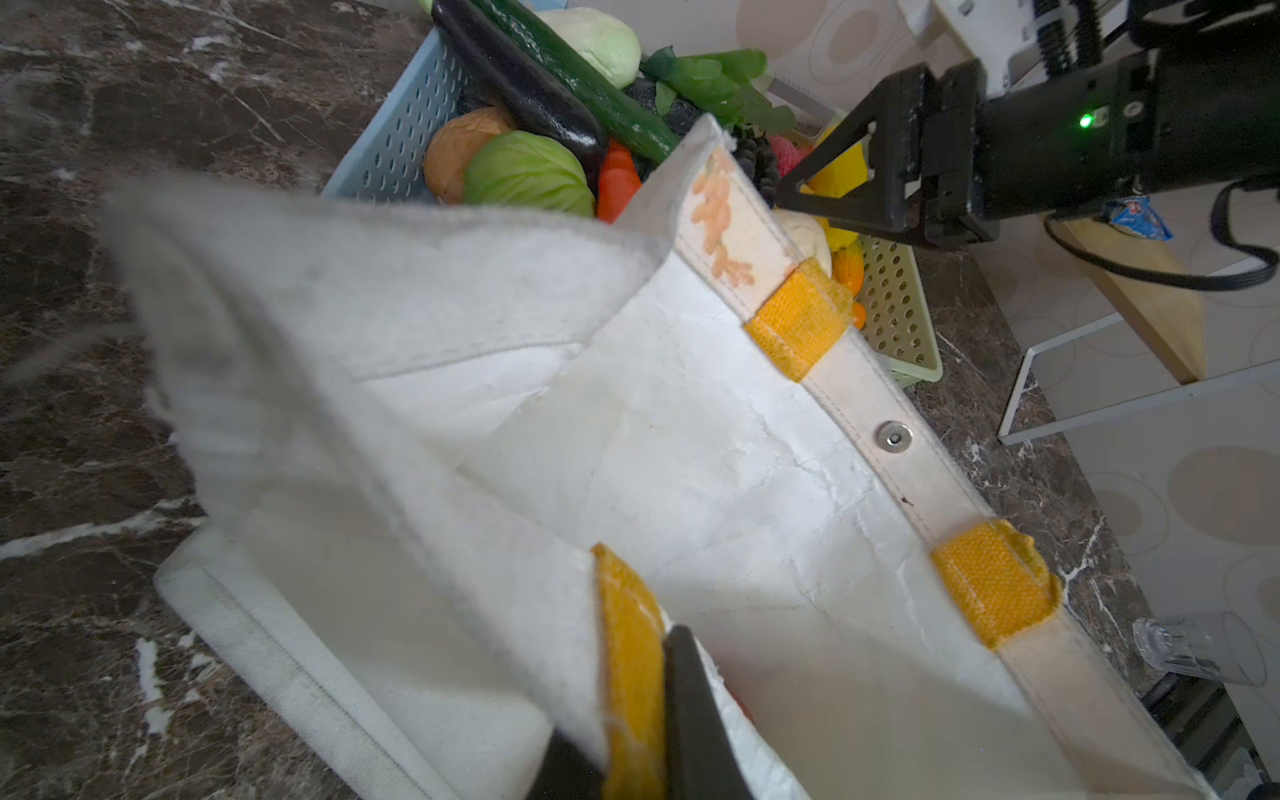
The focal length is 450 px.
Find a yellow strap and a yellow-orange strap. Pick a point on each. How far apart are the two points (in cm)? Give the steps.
Yellow strap: at (1002, 585), depth: about 18.7 cm
Yellow-orange strap: at (802, 321), depth: about 16.9 cm
Offset across the image: about 13.5 cm
Depth offset = 18.7 - 16.9 = 1.8 cm
Distance = sqrt(offset across the image^2 + depth offset^2) = sqrt(13.5^2 + 1.8^2) = 13.6 cm
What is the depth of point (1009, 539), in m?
0.188
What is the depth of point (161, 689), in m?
0.199
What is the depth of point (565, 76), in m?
0.318
